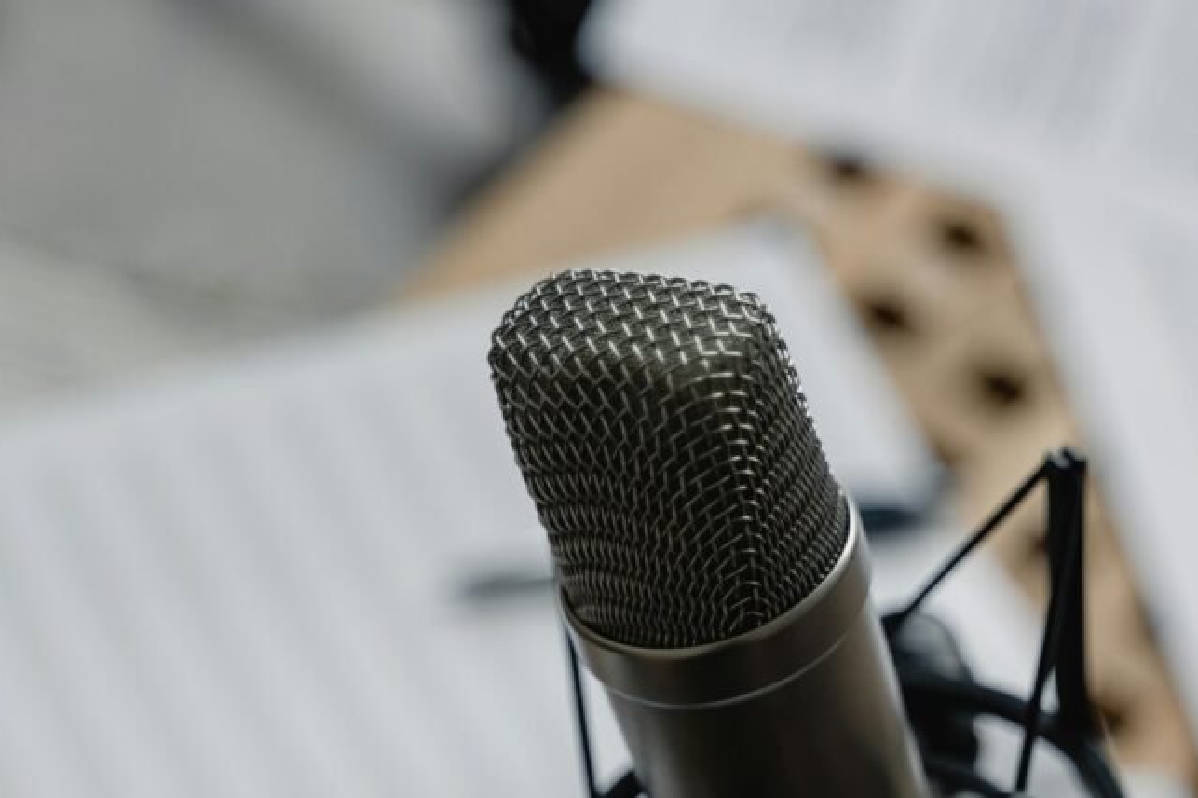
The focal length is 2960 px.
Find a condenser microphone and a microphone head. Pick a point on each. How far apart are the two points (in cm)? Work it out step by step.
Condenser microphone: pixel (735, 642), depth ≈ 50.7 cm
Microphone head: pixel (664, 457), depth ≈ 48.5 cm
Offset across the image ≈ 3.2 cm
Depth offset = 50.7 - 48.5 = 2.2 cm
Total distance = √(offset across the image² + depth offset²) = √(3.2² + 2.2²) = 3.9 cm
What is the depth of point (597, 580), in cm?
51.4
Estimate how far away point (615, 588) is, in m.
0.511
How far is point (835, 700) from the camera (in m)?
0.533
